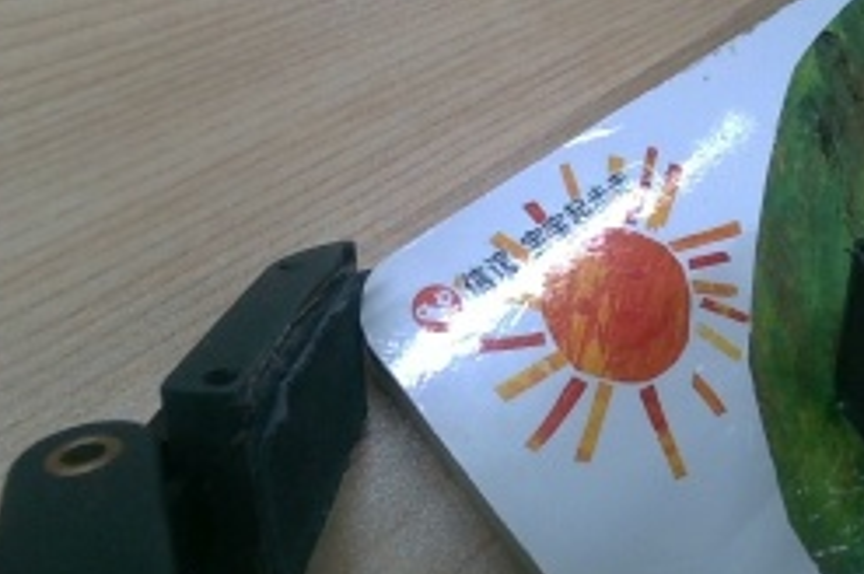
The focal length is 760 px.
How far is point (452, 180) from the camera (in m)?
0.128
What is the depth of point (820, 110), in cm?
12.9
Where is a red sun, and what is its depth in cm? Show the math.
Location: (617, 299)
Edge pixels: (578, 256), (670, 366)
Apparent span = √((670 - 578)² + (366 - 256)²) = 143 px
Real span ≈ 1.9 cm
Depth = focal length · real span / apparent span = 760 · 1.9 / 143 = 10.1 cm
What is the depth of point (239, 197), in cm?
12.0
